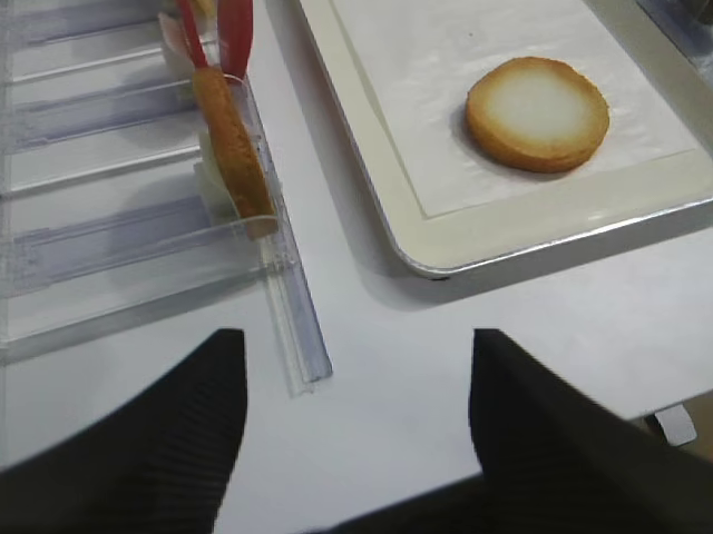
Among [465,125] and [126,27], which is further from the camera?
[126,27]

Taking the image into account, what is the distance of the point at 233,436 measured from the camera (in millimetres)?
109

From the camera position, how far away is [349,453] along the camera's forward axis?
11.12 inches

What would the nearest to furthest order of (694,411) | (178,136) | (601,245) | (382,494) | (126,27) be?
(382,494) < (694,411) < (601,245) < (178,136) < (126,27)

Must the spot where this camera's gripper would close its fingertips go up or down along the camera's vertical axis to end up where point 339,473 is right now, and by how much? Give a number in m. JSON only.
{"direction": "down", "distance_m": 0.089}

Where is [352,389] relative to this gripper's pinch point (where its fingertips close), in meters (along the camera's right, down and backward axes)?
(-0.004, 0.053, -0.178)

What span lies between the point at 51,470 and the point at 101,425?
1.3 cm

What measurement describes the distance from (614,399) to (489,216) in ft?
0.420

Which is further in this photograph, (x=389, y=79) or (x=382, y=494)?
(x=389, y=79)

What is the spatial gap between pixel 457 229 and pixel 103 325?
8.67 inches

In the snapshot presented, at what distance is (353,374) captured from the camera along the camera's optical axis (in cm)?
30.3

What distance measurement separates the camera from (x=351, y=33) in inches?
17.35

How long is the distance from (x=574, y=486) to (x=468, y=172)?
31.6cm

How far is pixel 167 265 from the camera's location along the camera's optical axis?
0.338 m

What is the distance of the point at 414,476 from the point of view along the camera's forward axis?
0.277 m

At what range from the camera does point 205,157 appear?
0.293 metres

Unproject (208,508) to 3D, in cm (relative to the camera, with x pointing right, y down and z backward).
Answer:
(-2.6, 4.6, -9.5)

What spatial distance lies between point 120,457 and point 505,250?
0.299m

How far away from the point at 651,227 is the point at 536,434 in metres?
0.315

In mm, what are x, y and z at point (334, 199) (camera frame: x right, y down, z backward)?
(-15, -28, -363)

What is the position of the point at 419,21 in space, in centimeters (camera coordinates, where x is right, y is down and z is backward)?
(5.0, -18.0, -44.8)

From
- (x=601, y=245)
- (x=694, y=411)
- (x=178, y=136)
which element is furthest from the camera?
(x=178, y=136)

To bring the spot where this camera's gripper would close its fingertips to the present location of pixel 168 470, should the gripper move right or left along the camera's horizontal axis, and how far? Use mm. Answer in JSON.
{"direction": "left", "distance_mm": 26}

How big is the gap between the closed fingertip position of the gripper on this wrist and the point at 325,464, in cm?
18.1

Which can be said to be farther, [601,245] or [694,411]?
[601,245]

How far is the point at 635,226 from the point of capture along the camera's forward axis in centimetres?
35.1

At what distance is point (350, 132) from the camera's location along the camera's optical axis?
373 millimetres
